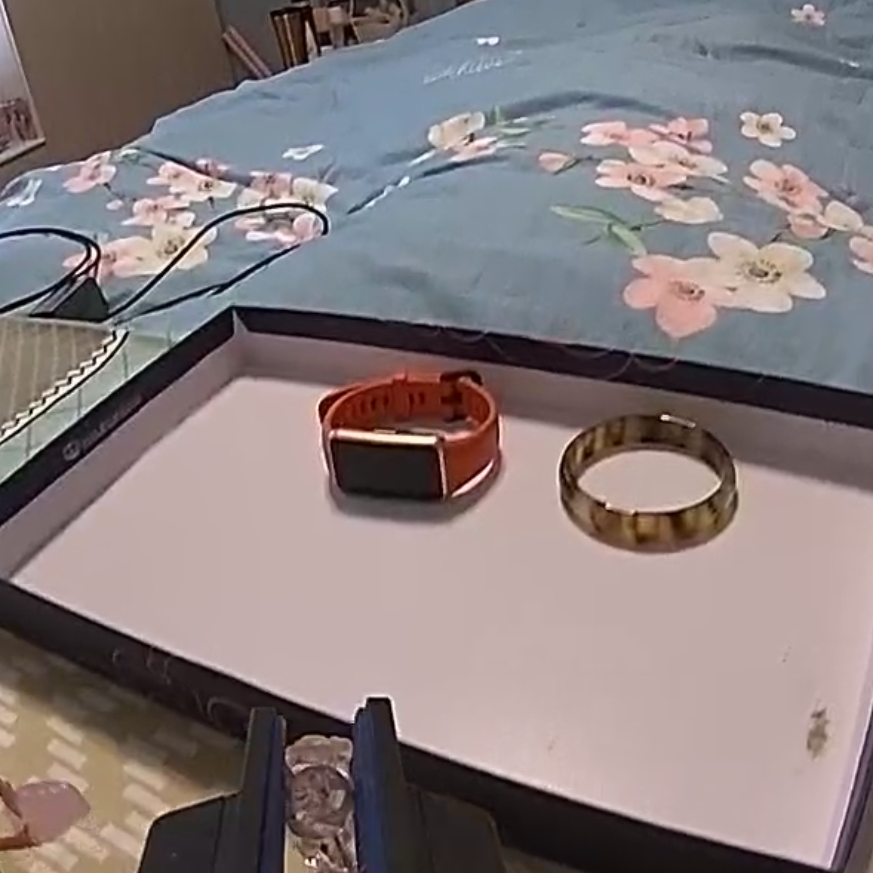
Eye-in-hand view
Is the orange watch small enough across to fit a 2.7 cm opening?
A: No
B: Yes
A
